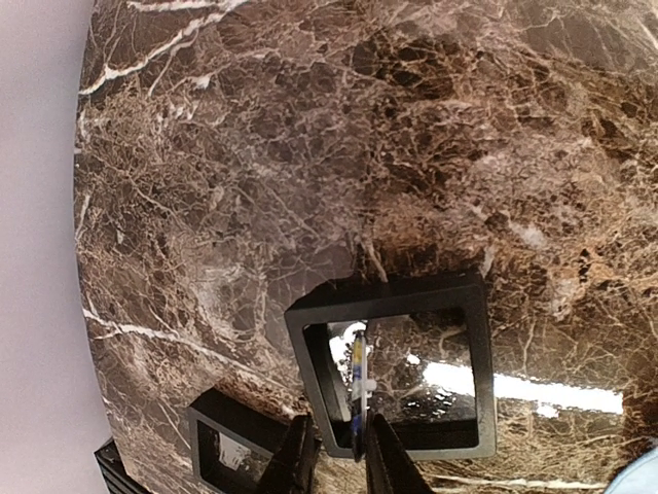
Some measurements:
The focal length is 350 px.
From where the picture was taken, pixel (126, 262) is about 0.189 m away.
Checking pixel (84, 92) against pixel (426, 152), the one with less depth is pixel (426, 152).
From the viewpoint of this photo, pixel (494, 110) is 0.102 m away.
